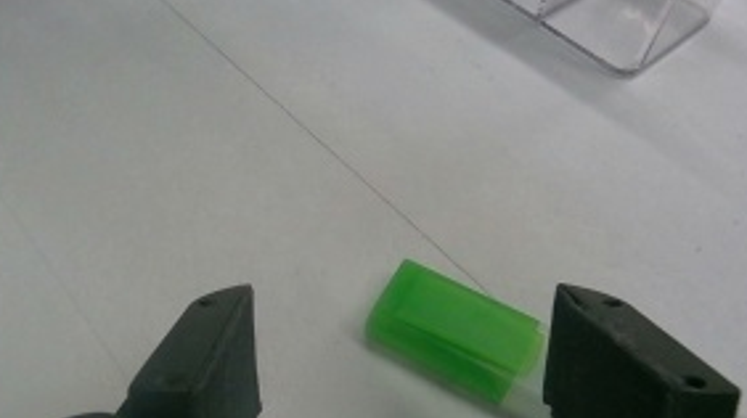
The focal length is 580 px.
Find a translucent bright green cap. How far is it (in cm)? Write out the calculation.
Pixel: (441, 324)
Opposite edges: (382, 296), (529, 369)
Size in the image = √((529 - 382)² + (369 - 296)²) = 164 px
Real size ≈ 4.1 cm
Depth = focal length · real size / size in the image = 580 · 4.1 / 164 = 14.5 cm
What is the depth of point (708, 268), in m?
0.170
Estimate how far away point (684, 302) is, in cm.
16.5
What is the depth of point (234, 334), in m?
0.087
